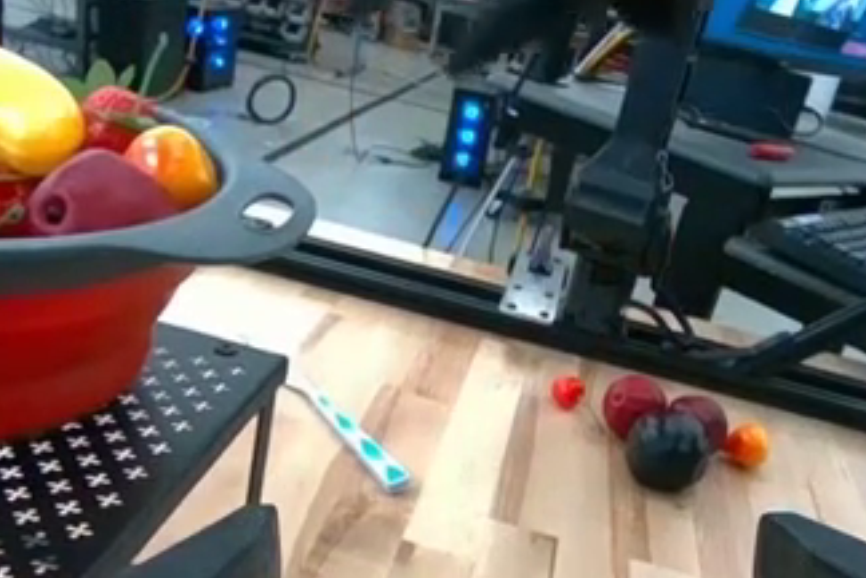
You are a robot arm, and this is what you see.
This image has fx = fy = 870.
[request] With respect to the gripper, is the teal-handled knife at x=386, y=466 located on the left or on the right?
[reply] left
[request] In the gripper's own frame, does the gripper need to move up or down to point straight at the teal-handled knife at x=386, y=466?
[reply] down
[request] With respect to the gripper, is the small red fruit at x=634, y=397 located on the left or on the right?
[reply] right
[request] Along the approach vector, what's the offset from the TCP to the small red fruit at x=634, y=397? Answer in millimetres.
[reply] about 388 millimetres
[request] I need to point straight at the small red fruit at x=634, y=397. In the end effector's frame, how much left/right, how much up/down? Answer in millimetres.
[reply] right 102 millimetres, down 123 millimetres
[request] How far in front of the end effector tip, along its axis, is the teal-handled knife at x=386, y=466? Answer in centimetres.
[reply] about 30.0 centimetres
